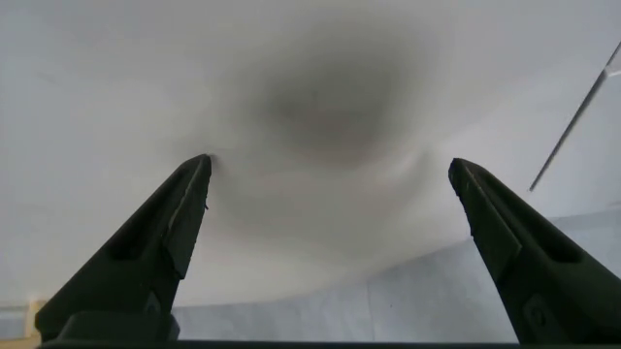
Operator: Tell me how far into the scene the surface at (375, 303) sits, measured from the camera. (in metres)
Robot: 0.687 m
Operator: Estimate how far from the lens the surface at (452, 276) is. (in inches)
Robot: 24.9 in
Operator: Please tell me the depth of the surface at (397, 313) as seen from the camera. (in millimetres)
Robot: 663 mm
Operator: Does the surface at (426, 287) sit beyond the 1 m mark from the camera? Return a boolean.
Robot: false
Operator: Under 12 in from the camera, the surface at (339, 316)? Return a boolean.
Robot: false
